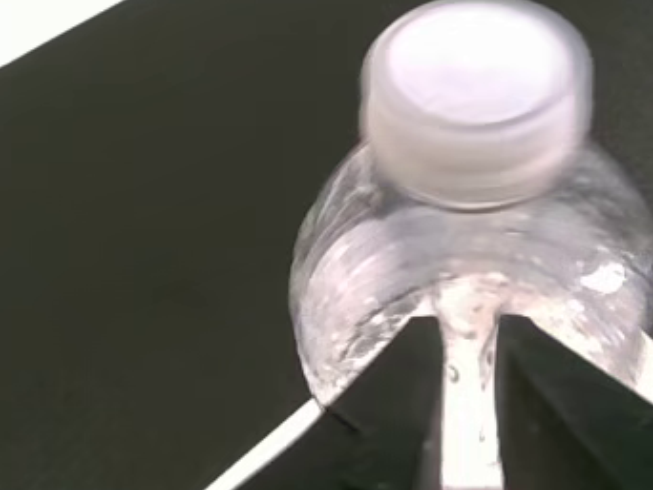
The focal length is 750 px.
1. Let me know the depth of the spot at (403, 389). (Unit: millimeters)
78
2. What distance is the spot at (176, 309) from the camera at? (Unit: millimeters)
342
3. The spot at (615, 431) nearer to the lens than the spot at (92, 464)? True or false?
true
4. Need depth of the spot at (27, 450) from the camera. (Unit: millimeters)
321
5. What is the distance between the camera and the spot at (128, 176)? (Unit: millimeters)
379
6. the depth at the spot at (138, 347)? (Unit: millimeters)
336
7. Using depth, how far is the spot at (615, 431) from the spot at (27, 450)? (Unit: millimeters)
303
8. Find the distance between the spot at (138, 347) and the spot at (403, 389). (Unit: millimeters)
275
